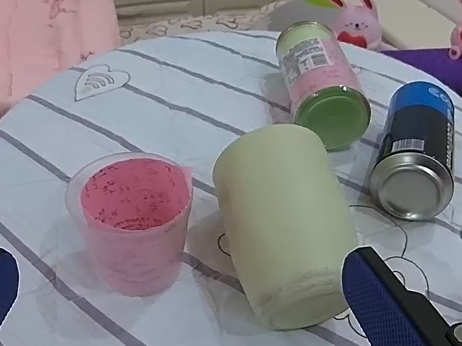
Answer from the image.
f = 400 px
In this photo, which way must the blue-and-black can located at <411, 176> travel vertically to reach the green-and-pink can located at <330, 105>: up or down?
Up
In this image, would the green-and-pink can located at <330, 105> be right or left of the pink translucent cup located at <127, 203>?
Right
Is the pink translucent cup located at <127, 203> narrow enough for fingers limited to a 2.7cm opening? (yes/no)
No
